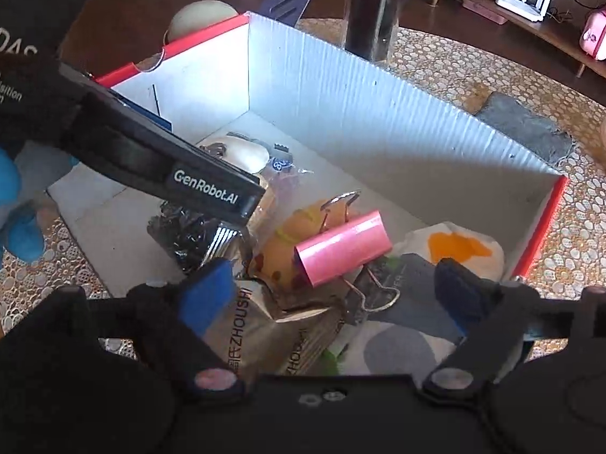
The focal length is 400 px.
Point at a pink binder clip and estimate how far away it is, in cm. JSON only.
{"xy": [344, 247], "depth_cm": 21.0}
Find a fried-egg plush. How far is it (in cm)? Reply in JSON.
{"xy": [457, 247], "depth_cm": 20.9}
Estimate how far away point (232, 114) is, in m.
0.368
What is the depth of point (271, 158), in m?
0.275
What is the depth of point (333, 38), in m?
0.511
